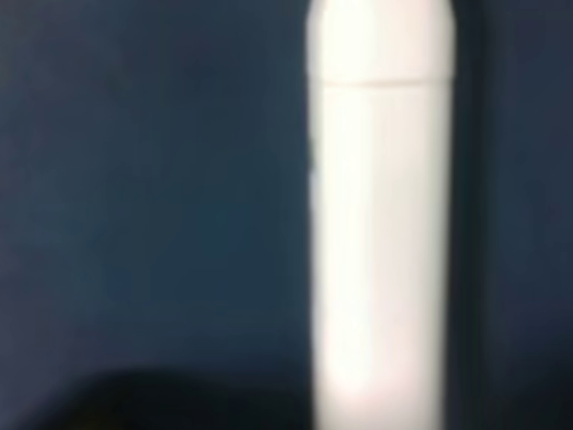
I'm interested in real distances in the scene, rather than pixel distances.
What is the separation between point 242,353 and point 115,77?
4.5cm

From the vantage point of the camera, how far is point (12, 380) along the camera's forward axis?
0.138 m

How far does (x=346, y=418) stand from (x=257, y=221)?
3.2 cm

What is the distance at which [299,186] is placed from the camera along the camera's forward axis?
0.432 feet

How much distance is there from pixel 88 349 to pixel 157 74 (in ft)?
0.139

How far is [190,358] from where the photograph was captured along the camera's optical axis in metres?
0.138

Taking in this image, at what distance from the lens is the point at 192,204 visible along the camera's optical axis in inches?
5.21

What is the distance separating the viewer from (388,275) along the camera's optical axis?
0.111m

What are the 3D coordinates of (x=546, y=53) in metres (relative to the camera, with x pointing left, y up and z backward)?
(-0.037, 0.023, -0.126)

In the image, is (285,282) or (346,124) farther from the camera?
(285,282)

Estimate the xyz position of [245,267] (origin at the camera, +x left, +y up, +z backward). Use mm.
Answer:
(6, -8, -135)

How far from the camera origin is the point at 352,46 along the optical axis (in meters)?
0.107

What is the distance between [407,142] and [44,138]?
0.053m

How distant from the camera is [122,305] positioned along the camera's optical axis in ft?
0.447

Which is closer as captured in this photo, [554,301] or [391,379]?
[391,379]

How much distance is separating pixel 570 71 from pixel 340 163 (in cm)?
4.0

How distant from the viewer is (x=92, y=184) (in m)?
0.132

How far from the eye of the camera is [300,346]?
0.450 ft

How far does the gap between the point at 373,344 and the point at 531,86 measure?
4.4 centimetres

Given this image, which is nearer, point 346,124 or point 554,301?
point 346,124

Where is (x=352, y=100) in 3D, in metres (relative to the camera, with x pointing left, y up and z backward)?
(-0.008, 0.014, -0.108)
